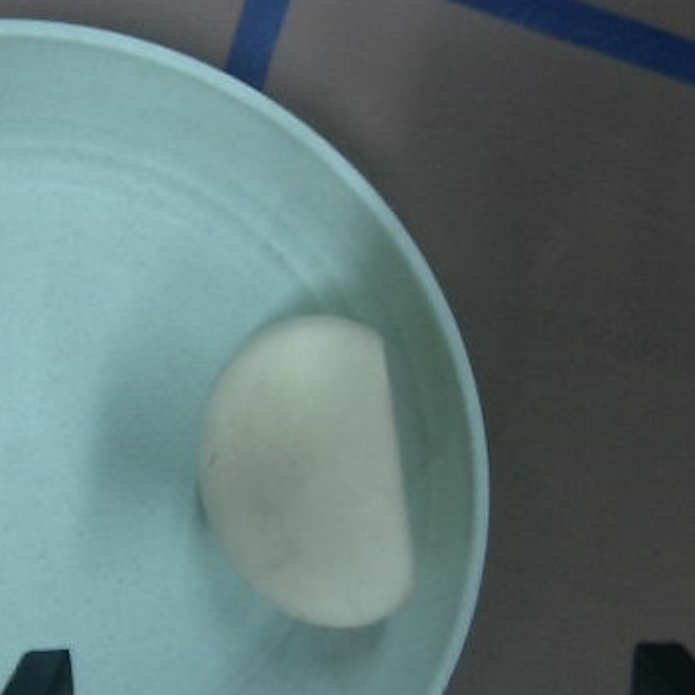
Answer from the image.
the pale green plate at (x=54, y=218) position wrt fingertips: left 6.3 cm / up 8.0 cm / forward 5.6 cm
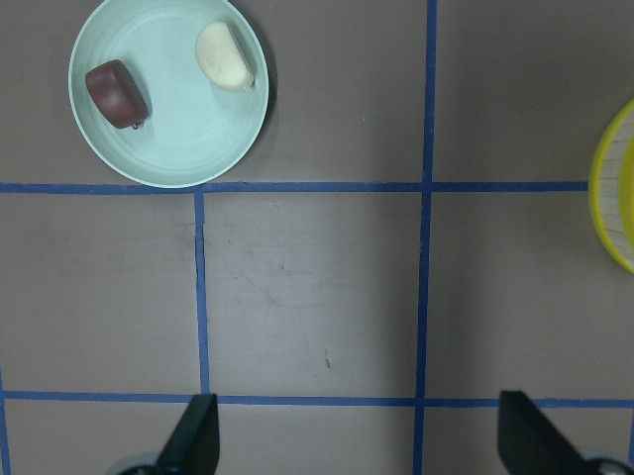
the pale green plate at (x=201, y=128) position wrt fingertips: left 13.5 cm / up 13.9 cm / forward 33.1 cm
